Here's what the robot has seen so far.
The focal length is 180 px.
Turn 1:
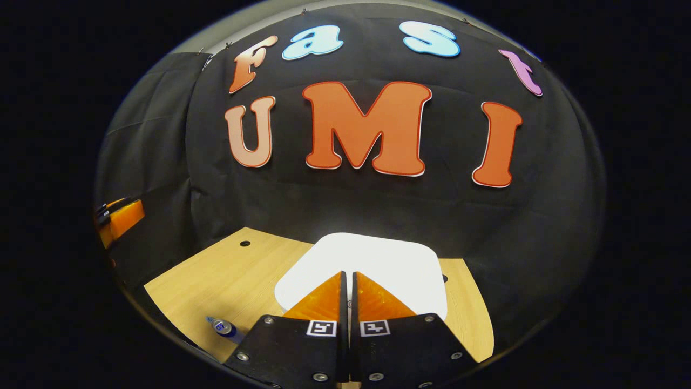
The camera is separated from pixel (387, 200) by 20 inches.
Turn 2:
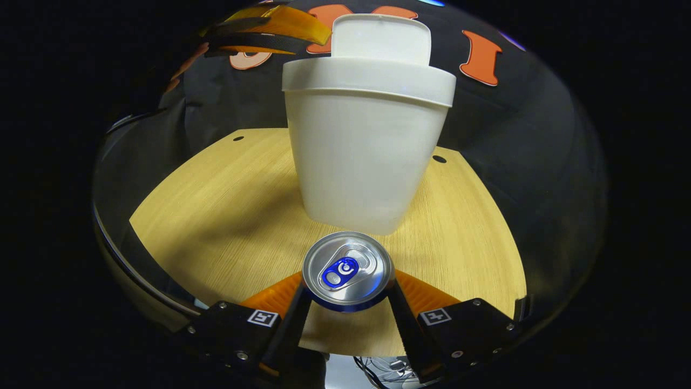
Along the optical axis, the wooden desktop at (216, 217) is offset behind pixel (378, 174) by 3 inches.
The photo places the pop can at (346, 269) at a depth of 4 inches.
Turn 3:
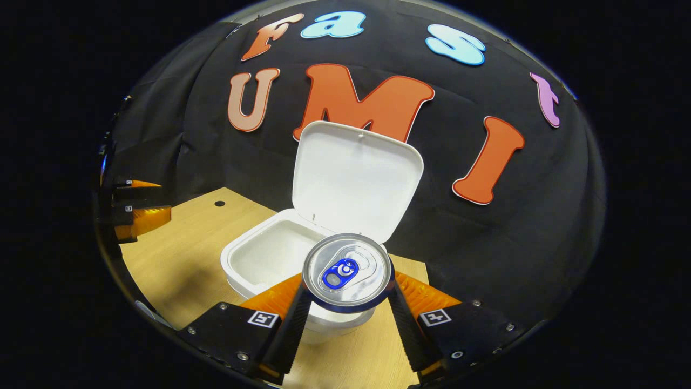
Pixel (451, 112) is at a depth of 13 inches.
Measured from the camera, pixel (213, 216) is 21 inches away.
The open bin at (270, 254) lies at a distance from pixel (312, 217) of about 4 inches.
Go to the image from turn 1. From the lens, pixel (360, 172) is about 20 inches away.
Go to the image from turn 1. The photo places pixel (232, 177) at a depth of 29 inches.
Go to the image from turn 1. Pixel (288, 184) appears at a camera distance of 24 inches.
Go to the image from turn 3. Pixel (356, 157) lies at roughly 9 inches from the camera.
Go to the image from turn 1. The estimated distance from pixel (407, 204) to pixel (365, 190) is 5 inches.
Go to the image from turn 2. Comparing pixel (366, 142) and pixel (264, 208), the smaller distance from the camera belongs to pixel (366, 142).
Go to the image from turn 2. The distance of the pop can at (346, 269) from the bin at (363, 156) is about 5 inches.
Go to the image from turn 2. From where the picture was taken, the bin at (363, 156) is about 7 inches away.
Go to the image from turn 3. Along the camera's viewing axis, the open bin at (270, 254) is 11 inches out.
